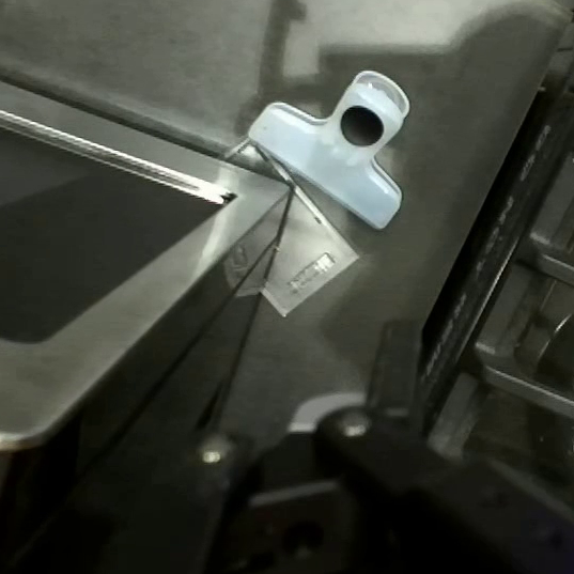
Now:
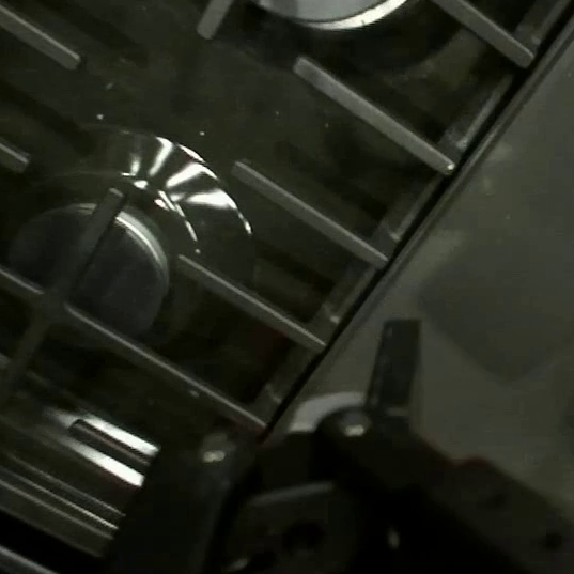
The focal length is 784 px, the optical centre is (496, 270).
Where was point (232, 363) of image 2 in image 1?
out of view
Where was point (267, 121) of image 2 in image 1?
out of view
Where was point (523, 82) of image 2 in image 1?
out of view
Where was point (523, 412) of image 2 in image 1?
out of view
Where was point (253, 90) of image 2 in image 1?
out of view
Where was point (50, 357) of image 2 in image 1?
out of view
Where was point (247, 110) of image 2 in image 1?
out of view
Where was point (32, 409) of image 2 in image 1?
out of view
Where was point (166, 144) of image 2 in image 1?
out of view
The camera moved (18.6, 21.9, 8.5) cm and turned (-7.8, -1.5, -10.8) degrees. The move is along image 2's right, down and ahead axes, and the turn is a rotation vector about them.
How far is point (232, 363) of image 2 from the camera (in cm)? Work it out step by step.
Same point in image 1: out of view, so can't triangulate
Depth ~ 46.1 cm
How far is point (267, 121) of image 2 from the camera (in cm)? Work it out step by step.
Same point in image 1: out of view, so can't triangulate
Depth ~ 42.5 cm
